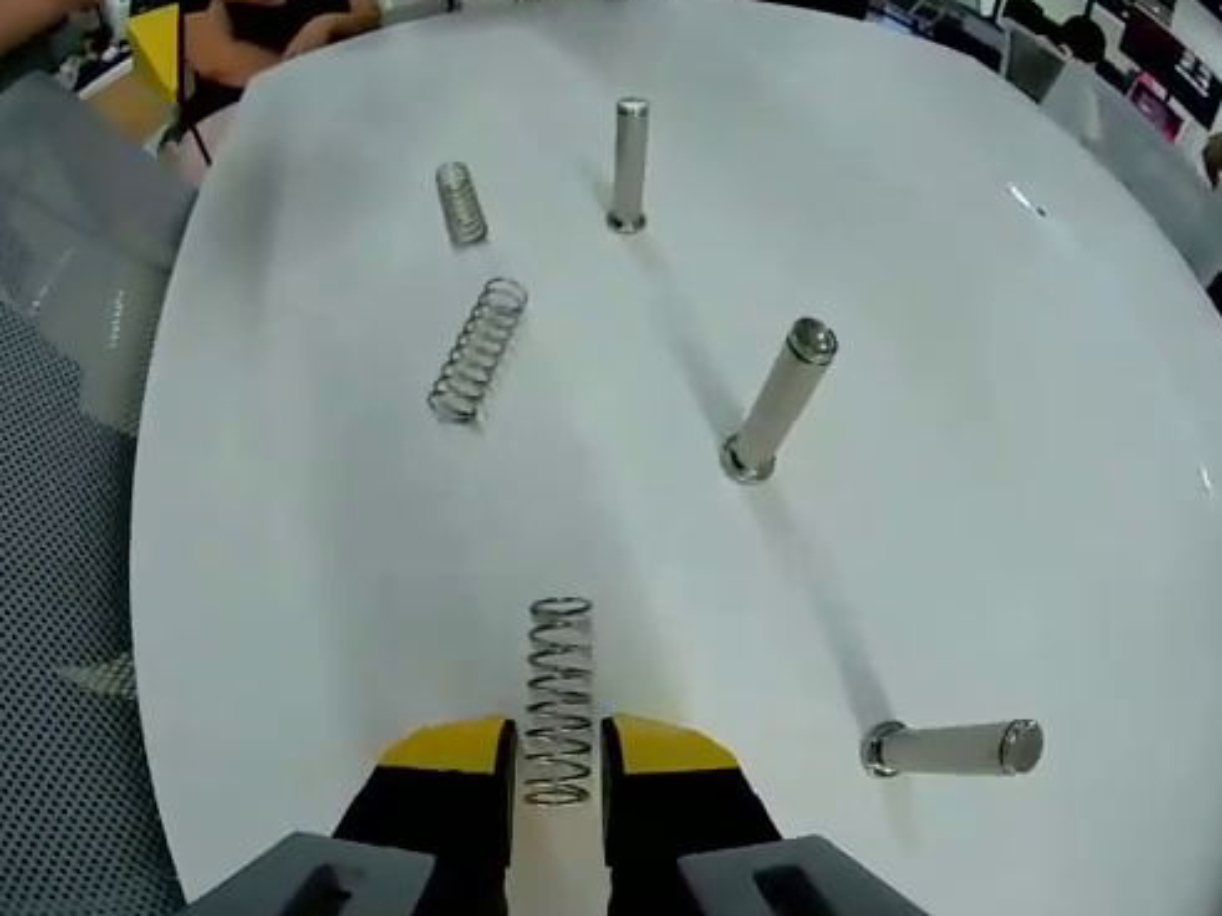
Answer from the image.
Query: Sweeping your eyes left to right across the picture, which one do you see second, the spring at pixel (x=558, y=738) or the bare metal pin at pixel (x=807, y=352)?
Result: the bare metal pin
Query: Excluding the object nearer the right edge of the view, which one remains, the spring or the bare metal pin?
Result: the spring
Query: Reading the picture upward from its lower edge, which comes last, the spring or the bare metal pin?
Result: the bare metal pin
